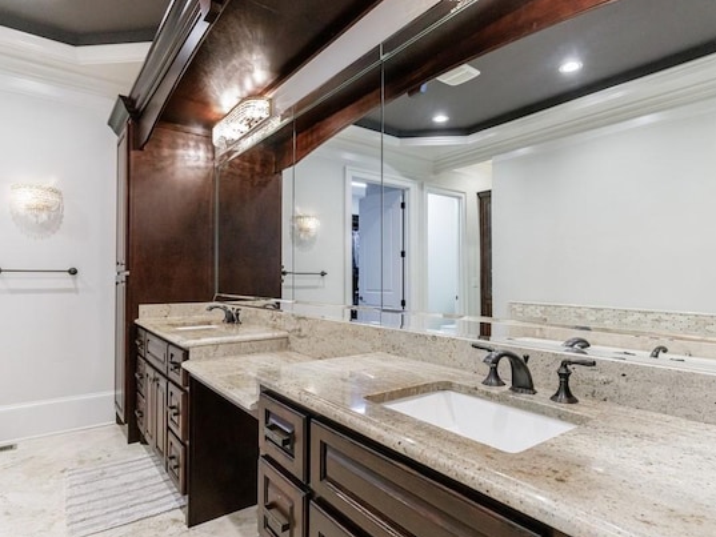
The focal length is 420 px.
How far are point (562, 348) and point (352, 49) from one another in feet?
5.67

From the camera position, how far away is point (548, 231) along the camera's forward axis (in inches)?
52.3

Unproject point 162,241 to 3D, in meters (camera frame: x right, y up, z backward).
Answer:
(-1.44, 0.20, -3.22)

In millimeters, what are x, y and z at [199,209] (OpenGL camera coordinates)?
(-1234, 458, -3391)

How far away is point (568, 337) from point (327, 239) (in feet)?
5.21

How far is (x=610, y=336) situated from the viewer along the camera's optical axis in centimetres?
112

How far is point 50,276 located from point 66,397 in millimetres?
947

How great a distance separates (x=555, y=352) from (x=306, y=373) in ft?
2.63

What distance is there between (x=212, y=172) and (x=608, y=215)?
3038 millimetres

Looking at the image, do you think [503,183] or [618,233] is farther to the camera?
[503,183]

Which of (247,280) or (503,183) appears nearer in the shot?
(503,183)

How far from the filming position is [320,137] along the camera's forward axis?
252 centimetres

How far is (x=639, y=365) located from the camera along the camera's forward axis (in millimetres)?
1019

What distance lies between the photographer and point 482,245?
1514 millimetres

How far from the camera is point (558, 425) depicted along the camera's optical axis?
1.01m

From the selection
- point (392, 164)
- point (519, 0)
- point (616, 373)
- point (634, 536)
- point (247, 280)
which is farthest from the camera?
point (247, 280)

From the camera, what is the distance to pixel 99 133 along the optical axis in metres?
3.55

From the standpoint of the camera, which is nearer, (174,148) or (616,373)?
(616,373)

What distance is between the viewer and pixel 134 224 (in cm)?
312

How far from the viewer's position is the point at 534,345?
1.27 metres

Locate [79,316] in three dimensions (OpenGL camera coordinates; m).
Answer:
(-2.19, -0.38, -3.46)

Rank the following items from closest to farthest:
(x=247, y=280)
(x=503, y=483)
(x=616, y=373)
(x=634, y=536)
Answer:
1. (x=634, y=536)
2. (x=503, y=483)
3. (x=616, y=373)
4. (x=247, y=280)

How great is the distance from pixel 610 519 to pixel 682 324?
0.69 m
